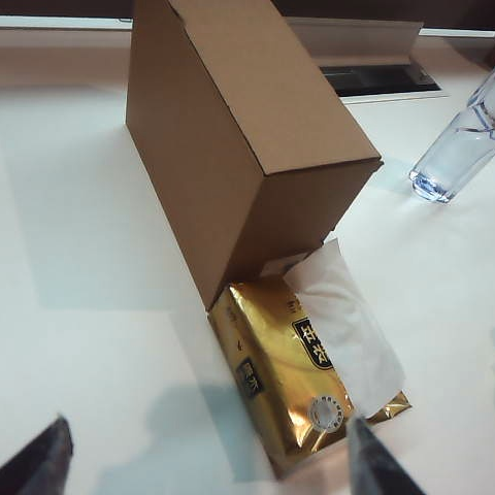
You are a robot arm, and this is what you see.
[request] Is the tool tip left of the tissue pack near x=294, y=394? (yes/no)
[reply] yes
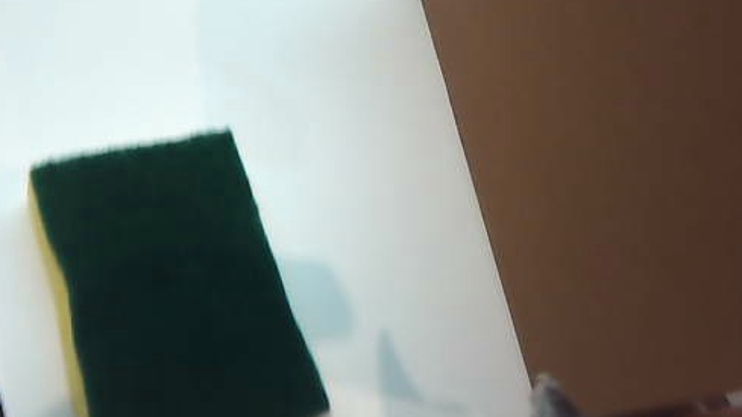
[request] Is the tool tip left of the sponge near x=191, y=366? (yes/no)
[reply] no
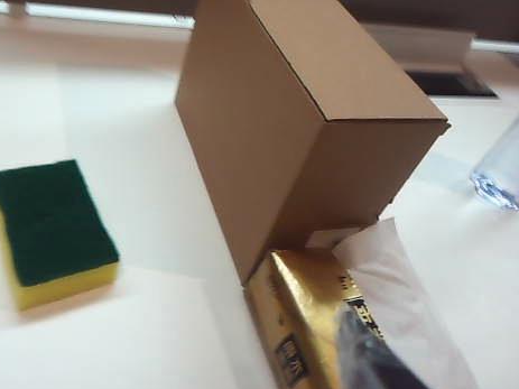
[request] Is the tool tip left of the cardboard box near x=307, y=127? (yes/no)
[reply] yes
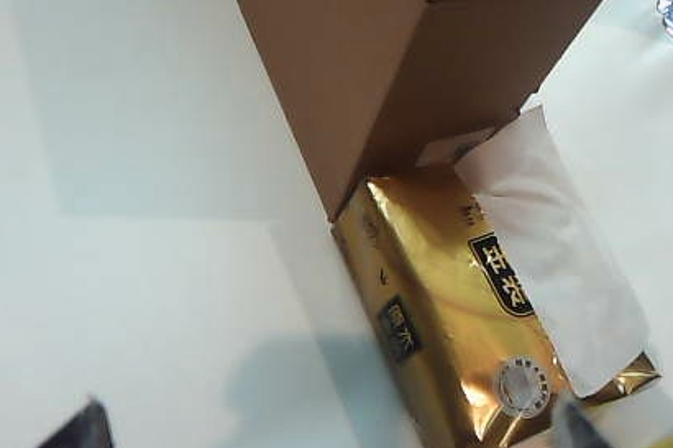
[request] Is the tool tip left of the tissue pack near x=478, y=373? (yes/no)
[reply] yes
